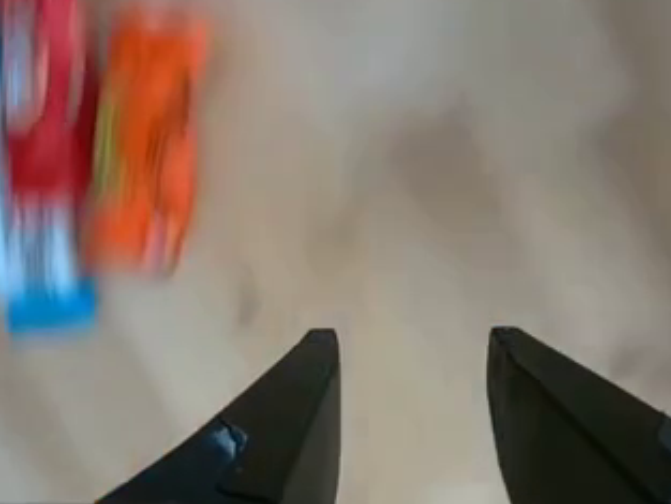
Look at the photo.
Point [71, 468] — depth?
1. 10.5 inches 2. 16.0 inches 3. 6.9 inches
1.

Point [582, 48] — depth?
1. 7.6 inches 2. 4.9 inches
1.

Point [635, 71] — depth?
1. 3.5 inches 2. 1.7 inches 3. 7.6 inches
3.

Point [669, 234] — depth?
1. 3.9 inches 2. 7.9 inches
2.

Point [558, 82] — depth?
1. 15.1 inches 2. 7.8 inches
2.

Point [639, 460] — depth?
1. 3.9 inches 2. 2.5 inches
2.

